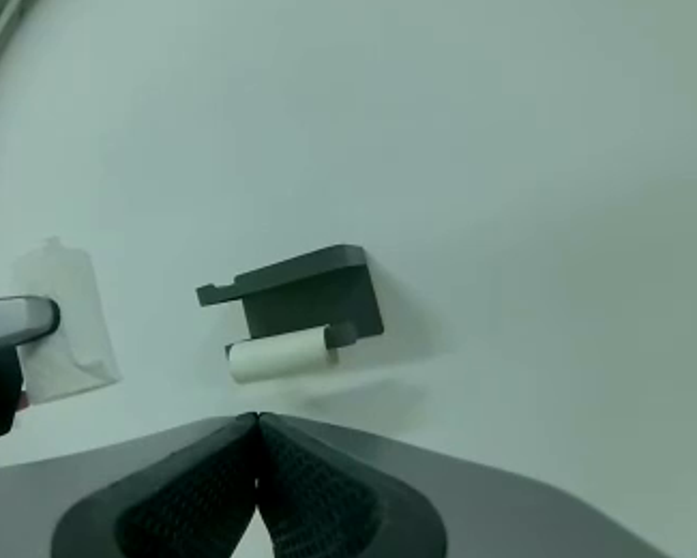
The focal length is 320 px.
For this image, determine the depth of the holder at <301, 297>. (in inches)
14.8 in
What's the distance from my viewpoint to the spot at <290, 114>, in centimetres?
37.0 cm
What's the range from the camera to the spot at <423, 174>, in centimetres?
33.5 cm
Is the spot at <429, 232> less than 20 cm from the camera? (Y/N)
N
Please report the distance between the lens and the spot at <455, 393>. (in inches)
13.2 in
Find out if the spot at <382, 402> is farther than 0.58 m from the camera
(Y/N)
N
